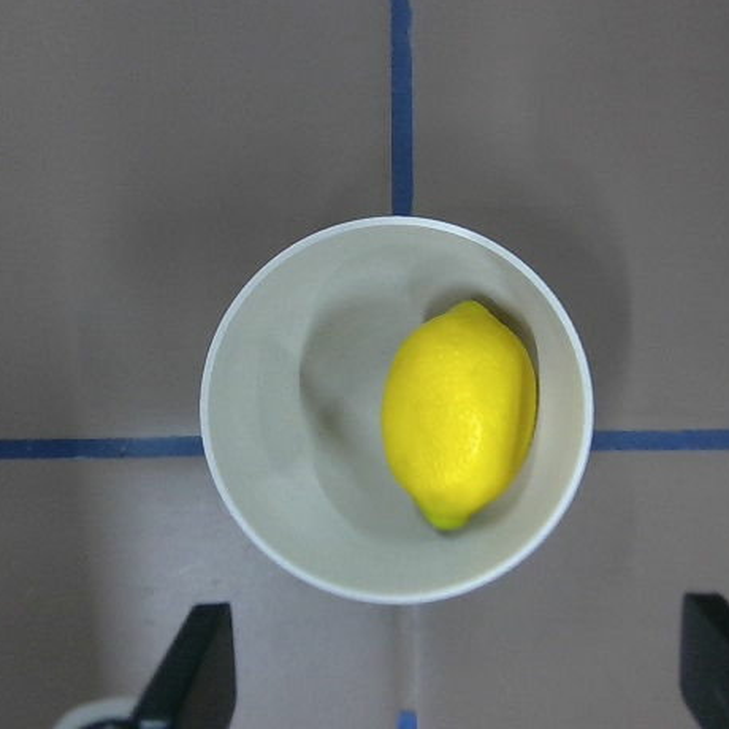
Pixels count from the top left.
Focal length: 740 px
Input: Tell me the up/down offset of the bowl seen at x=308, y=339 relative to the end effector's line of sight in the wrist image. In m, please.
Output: Offset is 0.04m up.
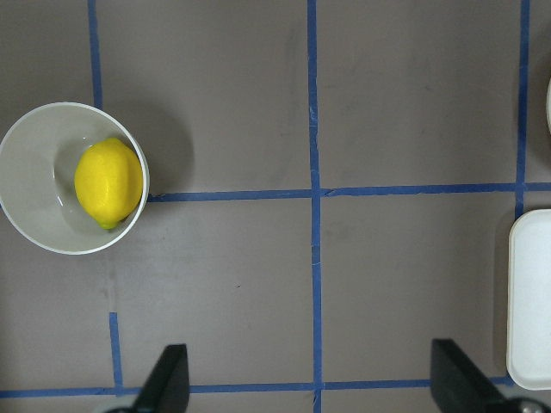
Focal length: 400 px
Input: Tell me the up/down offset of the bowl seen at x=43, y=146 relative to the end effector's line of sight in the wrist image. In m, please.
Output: Offset is 0.09m up.
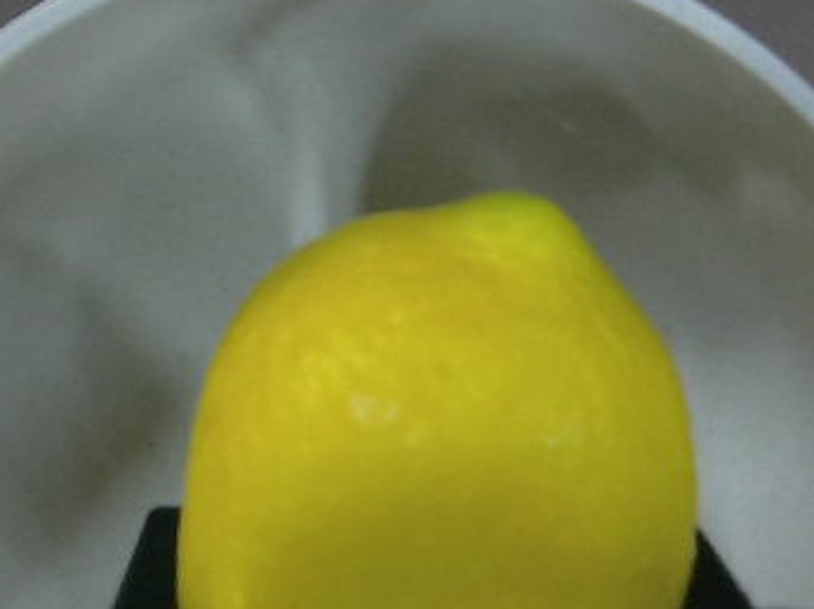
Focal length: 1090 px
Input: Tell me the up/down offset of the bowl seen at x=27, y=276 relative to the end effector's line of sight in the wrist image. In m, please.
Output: Offset is 0.04m up.
